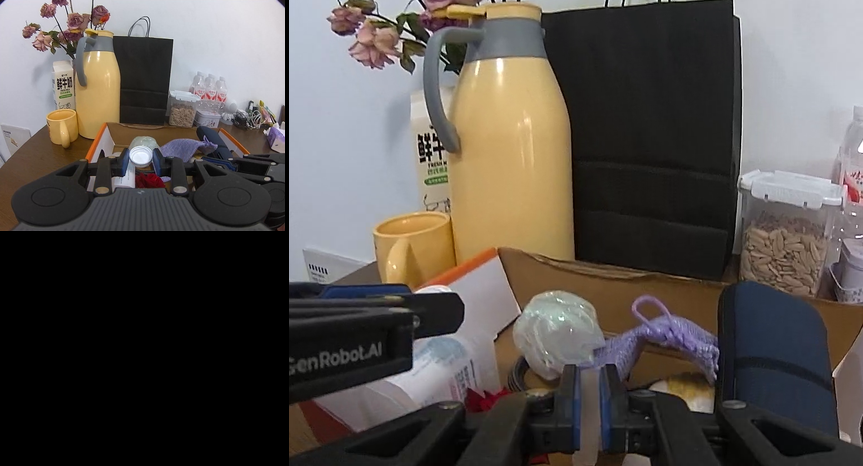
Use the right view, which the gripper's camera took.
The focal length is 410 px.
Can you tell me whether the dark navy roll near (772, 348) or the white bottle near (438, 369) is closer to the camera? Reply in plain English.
Should be the dark navy roll.

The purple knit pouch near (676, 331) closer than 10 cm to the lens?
no

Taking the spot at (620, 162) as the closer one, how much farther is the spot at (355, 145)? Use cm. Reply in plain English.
38.0 cm farther.

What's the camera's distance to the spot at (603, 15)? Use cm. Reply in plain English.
Roughly 46.2 cm from the viewpoint.

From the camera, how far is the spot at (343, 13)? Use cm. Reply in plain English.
Around 52.0 cm.

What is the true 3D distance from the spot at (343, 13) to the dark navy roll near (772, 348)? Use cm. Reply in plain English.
The distance is about 71.3 cm.

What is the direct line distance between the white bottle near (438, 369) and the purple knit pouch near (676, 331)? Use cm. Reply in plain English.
The distance is about 13.4 cm.

